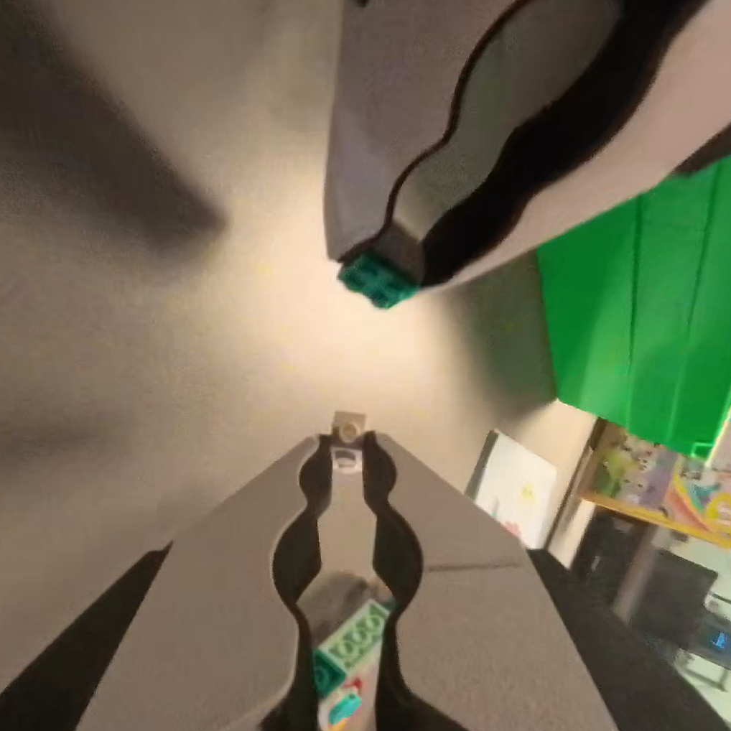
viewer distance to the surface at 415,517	10 centimeters
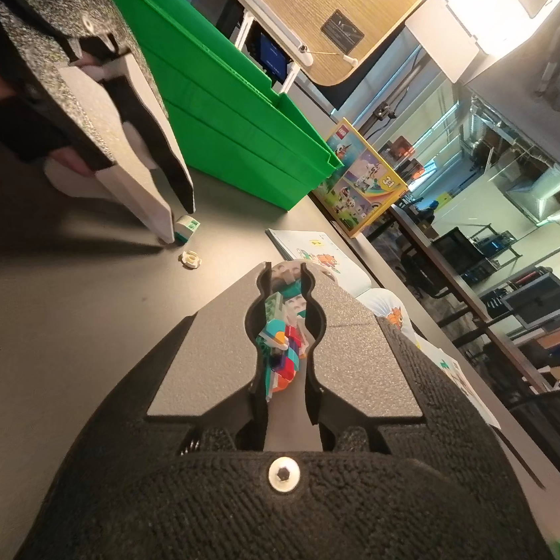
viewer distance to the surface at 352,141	54 centimeters
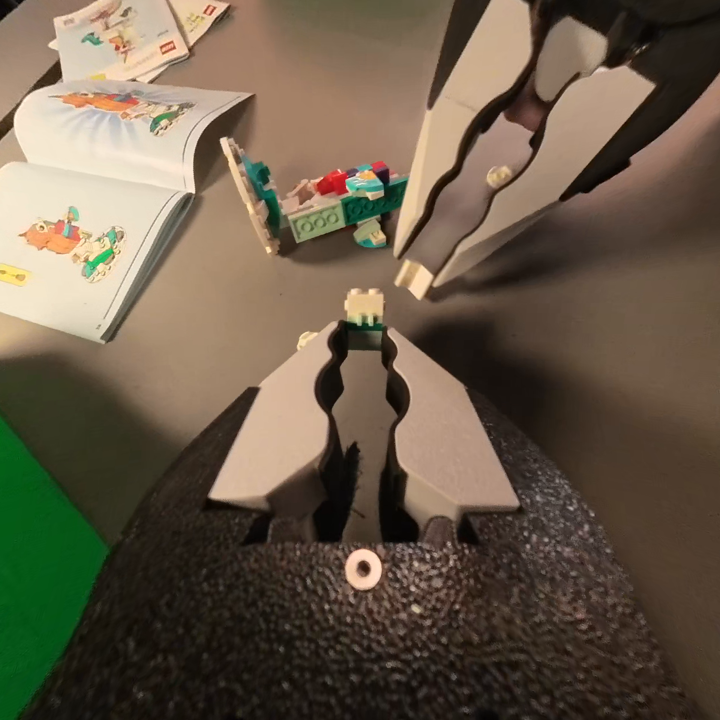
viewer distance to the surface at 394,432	8 centimeters
